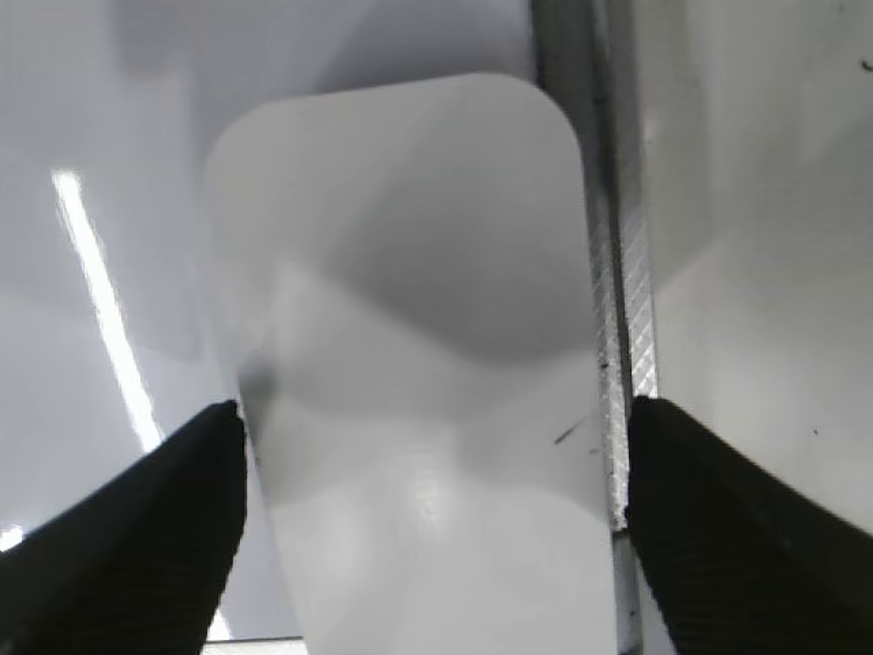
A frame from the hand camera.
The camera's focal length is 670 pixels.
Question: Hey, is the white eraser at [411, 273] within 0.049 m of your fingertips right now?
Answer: yes

